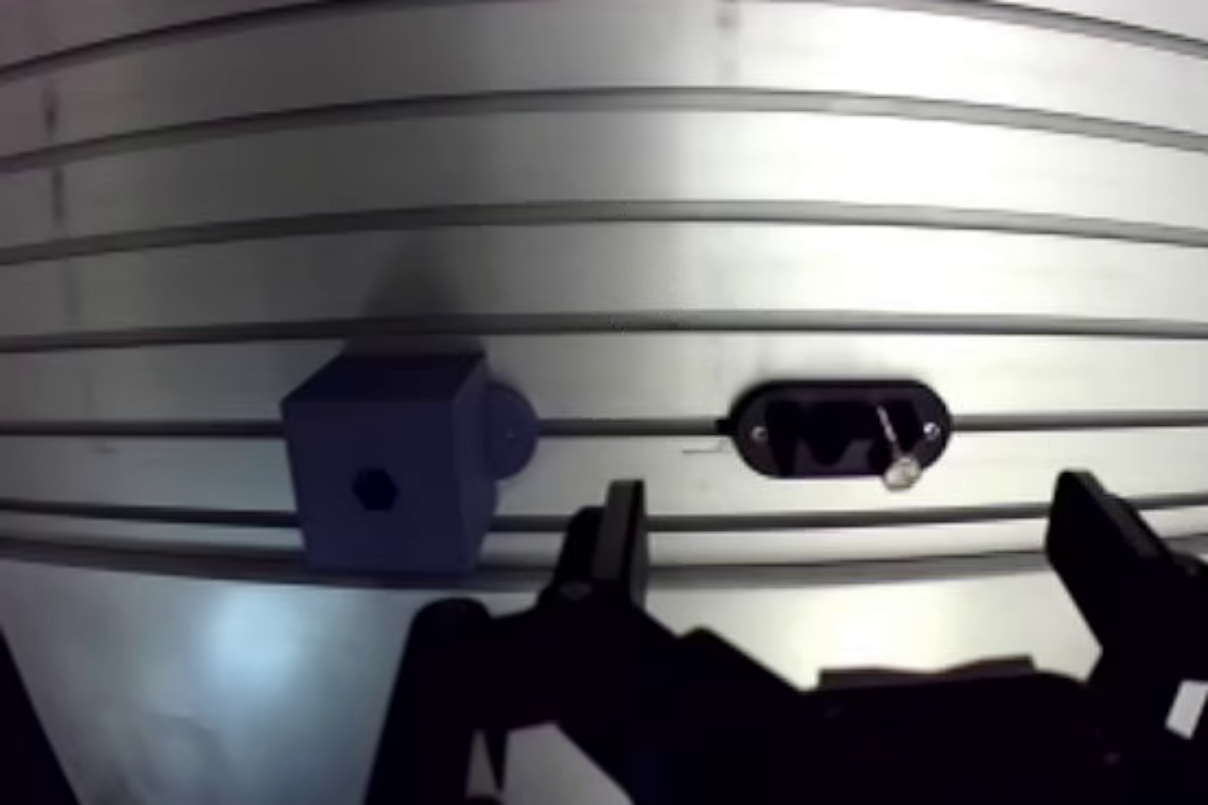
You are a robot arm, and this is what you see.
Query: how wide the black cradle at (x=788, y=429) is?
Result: 4.3 centimeters
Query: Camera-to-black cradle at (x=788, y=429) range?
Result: 38.1 centimeters
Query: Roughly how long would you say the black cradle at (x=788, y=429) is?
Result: 10.8 centimeters
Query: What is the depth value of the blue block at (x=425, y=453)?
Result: 31.3 centimeters
